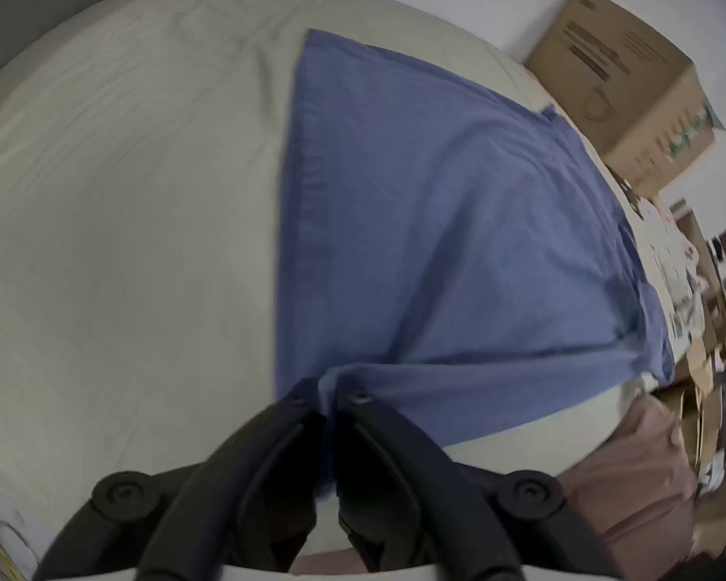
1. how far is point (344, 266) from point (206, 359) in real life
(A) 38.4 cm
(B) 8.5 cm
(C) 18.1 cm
B
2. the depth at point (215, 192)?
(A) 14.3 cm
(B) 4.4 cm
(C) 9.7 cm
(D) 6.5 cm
A
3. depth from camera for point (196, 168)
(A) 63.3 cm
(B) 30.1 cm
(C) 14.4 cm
C
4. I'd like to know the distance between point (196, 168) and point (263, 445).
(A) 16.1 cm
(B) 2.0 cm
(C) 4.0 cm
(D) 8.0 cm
A
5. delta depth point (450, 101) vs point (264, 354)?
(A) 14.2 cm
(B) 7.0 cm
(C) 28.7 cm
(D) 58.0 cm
A
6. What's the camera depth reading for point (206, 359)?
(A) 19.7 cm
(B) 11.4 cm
B
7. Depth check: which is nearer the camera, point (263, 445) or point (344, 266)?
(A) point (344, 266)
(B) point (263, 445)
B
